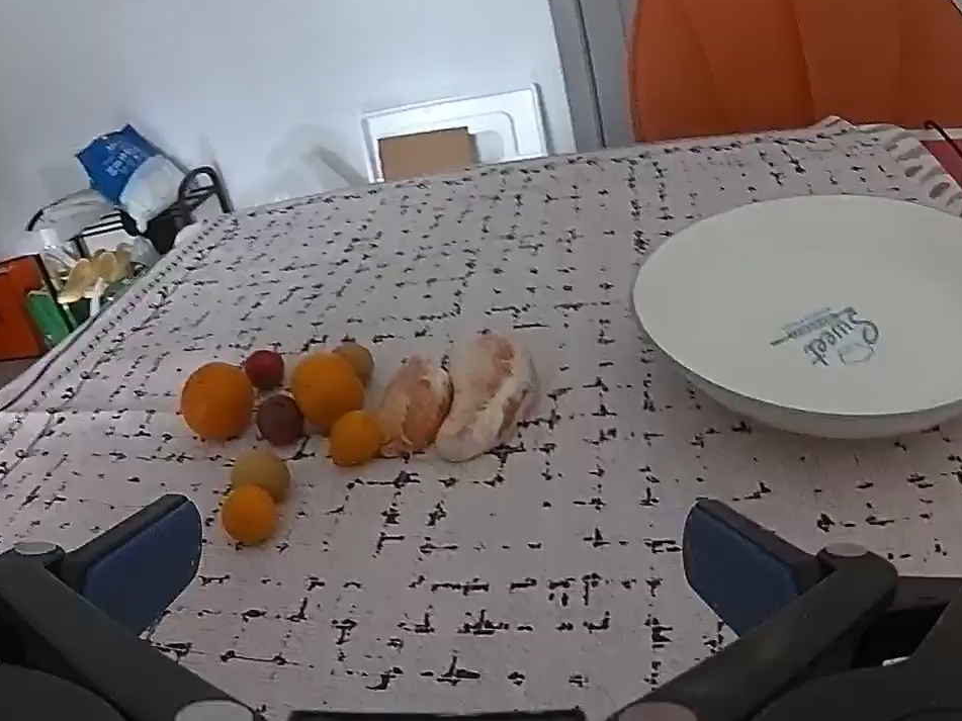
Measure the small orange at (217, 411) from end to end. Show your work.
Physical size ≈ 4.2 cm
Endpoints: (217, 362), (217, 440)
Size in the image = 440 - 362 = 78 px
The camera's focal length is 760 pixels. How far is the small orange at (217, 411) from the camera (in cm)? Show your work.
Distance = focal length · physical size / size in the image = 760 · 4.2 / 78 = 40.9 cm
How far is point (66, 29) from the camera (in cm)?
194.1
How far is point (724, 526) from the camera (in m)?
0.11
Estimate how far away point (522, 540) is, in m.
0.28
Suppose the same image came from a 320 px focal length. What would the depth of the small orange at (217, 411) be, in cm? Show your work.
Distance = focal length · physical size / size in the image = 320 · 4.2 / 78 = 17.2 cm
